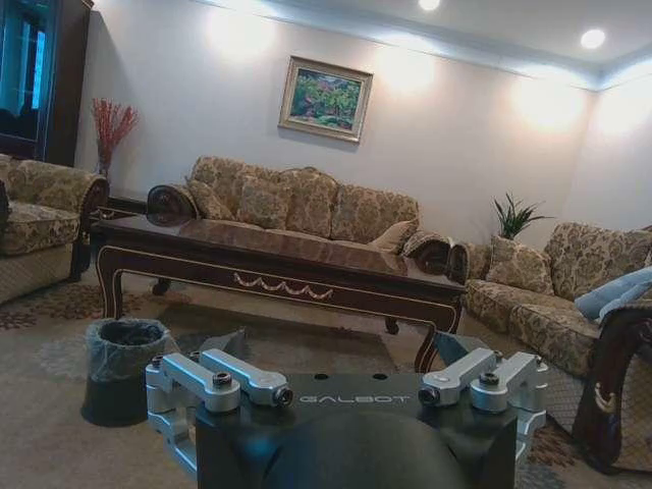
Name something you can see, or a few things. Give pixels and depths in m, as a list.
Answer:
- bench [275,263]: 1.817 m
- bin [122,366]: 1.183 m

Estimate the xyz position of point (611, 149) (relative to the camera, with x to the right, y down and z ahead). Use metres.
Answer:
(2.633, -0.888, 3.577)

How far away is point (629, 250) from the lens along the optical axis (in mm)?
2248

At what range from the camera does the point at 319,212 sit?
141.18 inches

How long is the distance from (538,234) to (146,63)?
414.4 centimetres

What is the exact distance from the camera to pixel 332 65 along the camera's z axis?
3.711 meters

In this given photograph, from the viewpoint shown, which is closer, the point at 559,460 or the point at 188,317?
the point at 559,460

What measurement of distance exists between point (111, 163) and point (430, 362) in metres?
3.322

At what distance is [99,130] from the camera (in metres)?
3.510

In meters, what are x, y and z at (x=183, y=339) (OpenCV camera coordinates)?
(-0.665, 0.450, 1.934)

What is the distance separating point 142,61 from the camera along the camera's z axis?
3628mm

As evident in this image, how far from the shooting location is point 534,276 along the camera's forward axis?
2561mm

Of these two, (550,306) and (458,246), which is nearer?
(550,306)

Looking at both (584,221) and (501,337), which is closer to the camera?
(501,337)

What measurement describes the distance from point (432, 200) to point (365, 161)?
30.39 inches

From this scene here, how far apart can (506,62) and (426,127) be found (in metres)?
0.990

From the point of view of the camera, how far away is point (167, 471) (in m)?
1.076

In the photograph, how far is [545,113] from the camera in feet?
12.769
